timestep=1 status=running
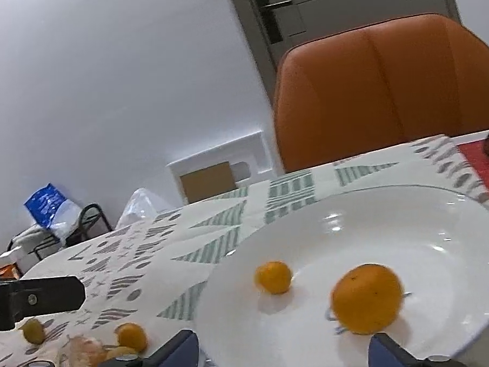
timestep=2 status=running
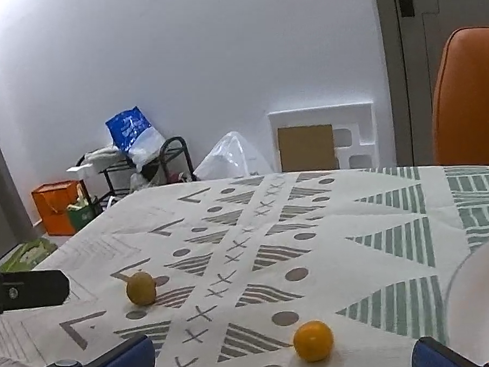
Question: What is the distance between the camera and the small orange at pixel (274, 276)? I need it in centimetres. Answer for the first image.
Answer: 29.2

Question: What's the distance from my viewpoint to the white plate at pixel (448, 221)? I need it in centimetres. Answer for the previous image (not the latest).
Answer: 26.4

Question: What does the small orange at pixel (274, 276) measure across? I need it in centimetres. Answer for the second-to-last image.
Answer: 2.9

